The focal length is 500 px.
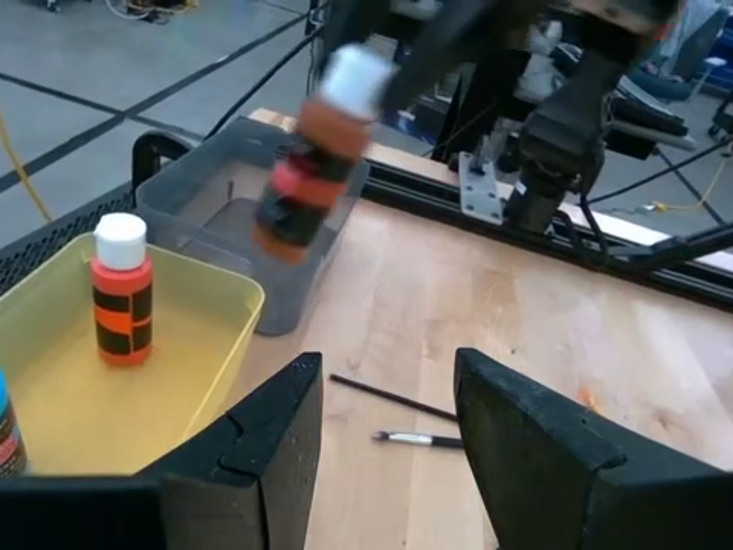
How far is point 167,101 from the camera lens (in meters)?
2.661

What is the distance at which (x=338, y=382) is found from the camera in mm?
352

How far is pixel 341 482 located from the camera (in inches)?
11.46

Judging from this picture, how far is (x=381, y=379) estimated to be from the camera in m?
0.365

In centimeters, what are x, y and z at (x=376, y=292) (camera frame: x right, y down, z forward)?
(0.8, 1.6, 44.6)

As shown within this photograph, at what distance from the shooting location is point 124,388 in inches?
11.78

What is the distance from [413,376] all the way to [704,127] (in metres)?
4.673

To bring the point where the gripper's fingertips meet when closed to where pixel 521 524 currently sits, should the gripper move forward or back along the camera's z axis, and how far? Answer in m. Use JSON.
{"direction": "back", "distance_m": 0.033}

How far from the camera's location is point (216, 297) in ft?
1.086

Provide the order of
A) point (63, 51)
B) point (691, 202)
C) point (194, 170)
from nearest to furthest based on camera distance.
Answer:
point (194, 170) → point (63, 51) → point (691, 202)

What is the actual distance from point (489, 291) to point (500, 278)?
0.031m

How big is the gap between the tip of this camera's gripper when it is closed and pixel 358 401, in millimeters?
243

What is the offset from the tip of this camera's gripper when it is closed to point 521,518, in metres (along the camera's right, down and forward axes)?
(0.020, 0.017, -0.033)

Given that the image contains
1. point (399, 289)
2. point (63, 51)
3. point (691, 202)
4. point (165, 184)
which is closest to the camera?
point (165, 184)

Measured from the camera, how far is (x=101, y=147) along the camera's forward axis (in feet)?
7.005

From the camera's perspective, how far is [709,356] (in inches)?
20.07

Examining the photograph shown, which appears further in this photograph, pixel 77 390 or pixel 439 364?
pixel 439 364

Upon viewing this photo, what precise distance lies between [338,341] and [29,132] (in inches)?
91.61

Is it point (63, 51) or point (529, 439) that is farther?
point (63, 51)

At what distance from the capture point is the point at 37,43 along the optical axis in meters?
2.856

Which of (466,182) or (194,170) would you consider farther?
(466,182)

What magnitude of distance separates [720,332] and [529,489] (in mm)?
602

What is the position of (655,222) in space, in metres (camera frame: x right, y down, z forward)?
(1.707, -0.310, 3.002)

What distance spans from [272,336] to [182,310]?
0.068m

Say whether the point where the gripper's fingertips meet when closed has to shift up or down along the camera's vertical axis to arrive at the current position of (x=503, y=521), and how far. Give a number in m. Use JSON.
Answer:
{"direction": "down", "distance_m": 0.021}

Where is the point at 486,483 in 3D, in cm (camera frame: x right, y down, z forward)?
(2.1, 3.7, 8.9)

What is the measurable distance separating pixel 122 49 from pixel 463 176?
3.278 m
